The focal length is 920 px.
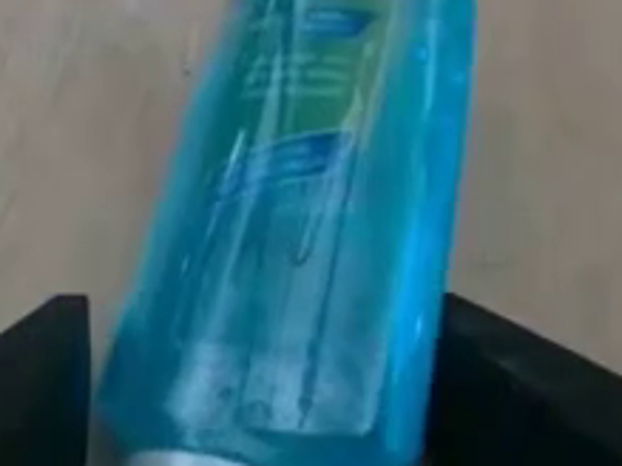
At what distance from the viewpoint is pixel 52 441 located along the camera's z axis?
0.271ft

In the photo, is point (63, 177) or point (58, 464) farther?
point (63, 177)

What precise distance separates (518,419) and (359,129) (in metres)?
0.04

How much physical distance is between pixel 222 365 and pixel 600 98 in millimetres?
75

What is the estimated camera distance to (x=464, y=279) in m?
0.12

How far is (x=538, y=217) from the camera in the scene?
0.13 m

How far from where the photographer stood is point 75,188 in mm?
124

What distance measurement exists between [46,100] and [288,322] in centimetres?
6.0

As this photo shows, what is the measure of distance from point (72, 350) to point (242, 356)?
0.02m

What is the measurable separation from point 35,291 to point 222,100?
0.115ft

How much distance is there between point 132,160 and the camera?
0.13m

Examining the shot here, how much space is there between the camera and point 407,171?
0.10 m

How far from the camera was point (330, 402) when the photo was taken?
91 mm

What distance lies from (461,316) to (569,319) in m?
0.02

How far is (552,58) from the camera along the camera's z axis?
14.1cm

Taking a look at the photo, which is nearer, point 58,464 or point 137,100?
point 58,464

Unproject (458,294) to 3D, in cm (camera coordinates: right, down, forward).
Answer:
(1.8, 0.7, 12.1)

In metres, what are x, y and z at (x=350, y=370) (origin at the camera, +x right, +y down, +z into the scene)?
(0.003, 0.013, 0.093)

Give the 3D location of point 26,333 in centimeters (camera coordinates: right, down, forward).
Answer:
(-2.8, 1.0, 8.9)

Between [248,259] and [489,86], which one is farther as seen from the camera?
[489,86]

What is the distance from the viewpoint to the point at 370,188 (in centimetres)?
10.2
